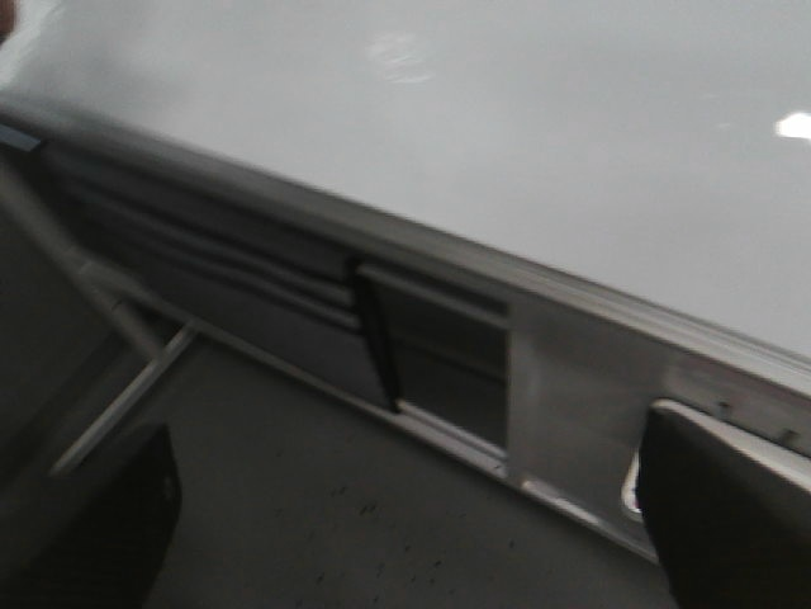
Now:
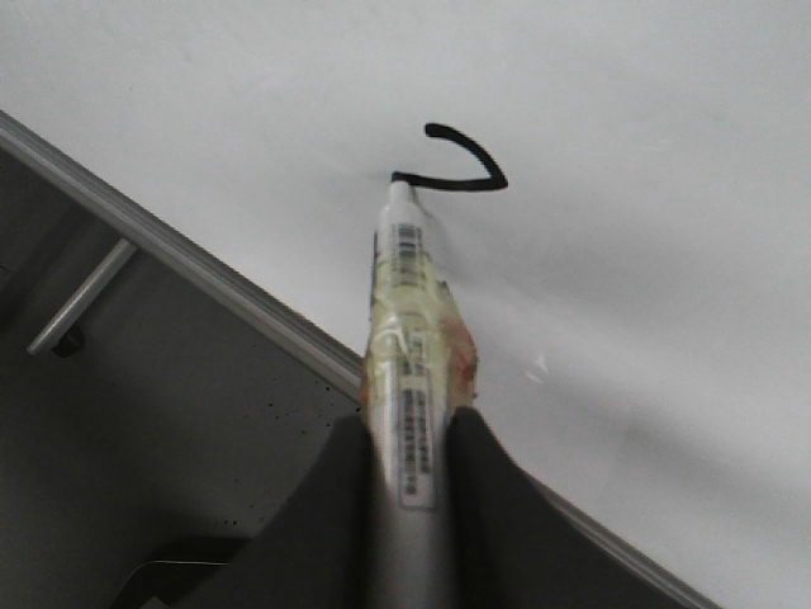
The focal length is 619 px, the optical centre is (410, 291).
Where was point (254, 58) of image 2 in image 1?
[324, 37]
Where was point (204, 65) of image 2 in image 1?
[298, 49]
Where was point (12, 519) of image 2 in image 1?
out of view
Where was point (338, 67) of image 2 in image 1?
[365, 27]
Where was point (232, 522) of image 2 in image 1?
out of view
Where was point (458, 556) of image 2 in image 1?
on the gripper
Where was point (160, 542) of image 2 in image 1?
out of view
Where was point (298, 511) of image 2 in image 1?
on the gripper
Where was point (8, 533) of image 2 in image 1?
out of view
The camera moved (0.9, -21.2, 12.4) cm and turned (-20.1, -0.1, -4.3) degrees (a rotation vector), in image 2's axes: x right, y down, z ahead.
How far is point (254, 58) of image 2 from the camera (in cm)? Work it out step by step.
In image 1: (324, 37)
Lens distortion: small
Corrected for the turn = (324, 37) rotated by (20.1, 0.1, 4.3) degrees = (337, -282)
Parallax in y = -282 - 58 = -340 px
Pixels from centre = -282 - 291 = -573 px
Depth = (focal length * move down - pixels from centre * move ahead) / parallax = (619 * (-21.2) - (-573) * 12.4) / (-340) = (-13122.8 - (-7105.2)) / (-340) = -6017.6 / (-340) = 17.7 cm
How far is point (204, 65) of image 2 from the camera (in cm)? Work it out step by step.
In image 1: (298, 49)
Lens distortion: small
Corrected for the turn = (298, 49) rotated by (20.1, 0.1, 4.3) degrees = (304, -266)
Parallax in y = -266 - 65 = -331 px
Pixels from centre = -266 - 291 = -557 px
Depth = (focal length * move down - pixels from centre * move ahead) / parallax = (619 * (-21.2) - (-557) * 12.4) / (-331) = (-13122.8 - (-6906.8)) / (-331) = -6216 / (-331) = 18.8 cm
